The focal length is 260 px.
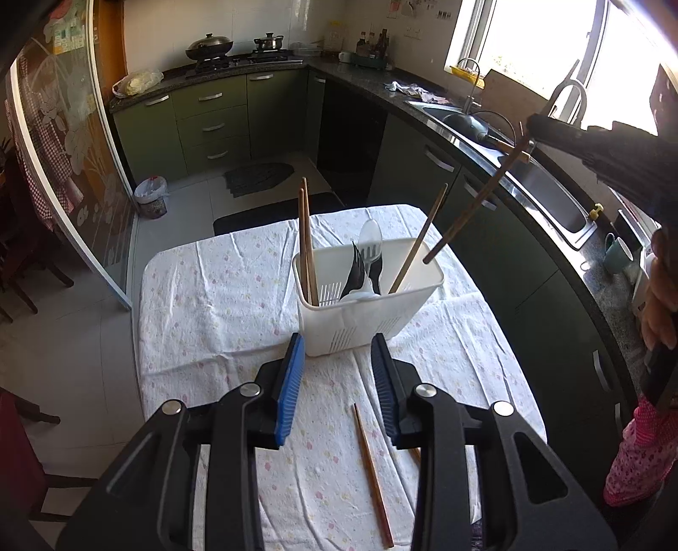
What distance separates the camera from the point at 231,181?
5.422 feet

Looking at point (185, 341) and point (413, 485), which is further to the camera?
point (185, 341)

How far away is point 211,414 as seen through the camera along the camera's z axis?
0.236ft

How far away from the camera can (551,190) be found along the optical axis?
2.301ft

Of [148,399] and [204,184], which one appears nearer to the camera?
[148,399]

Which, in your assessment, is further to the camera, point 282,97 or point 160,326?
point 282,97

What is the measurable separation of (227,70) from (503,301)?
1.785m

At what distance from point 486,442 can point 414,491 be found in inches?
11.69

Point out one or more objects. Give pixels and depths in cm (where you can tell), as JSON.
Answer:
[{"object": "white utensil basket", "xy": [394, 314], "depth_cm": 27.4}, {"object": "cloth-covered table", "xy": [212, 297], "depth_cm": 37.5}, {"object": "glass sliding door", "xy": [64, 170]}, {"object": "sink", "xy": [543, 182], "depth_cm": 72.4}]

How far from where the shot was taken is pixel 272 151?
1717 millimetres

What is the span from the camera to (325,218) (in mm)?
500

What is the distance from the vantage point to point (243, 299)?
1.253 ft

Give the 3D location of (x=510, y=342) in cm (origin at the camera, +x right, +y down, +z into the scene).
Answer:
(53.7, 19.9, 66.0)

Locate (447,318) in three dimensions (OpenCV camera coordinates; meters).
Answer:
(0.184, 0.067, 0.402)

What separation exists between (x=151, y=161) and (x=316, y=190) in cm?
116.6

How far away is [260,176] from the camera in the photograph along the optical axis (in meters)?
1.694

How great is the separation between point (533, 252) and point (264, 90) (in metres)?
1.649

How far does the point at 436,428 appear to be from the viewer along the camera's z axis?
6.4 centimetres
